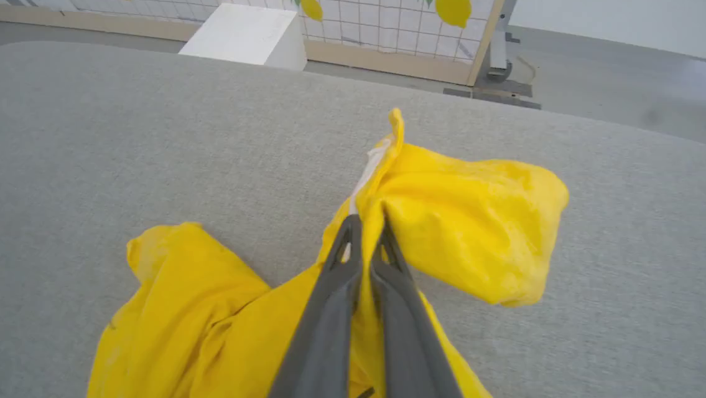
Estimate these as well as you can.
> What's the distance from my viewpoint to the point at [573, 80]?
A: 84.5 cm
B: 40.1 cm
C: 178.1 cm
A
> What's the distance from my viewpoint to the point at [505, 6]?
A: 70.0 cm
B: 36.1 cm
A
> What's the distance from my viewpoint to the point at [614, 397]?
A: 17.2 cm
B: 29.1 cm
A
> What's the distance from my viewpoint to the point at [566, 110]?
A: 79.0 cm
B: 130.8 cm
A
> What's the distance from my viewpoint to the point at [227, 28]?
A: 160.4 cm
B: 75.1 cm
B
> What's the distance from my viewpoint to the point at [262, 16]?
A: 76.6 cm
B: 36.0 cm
A
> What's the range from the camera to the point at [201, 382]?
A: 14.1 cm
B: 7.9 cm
A
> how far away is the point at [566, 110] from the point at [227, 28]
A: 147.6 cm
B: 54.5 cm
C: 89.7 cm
C
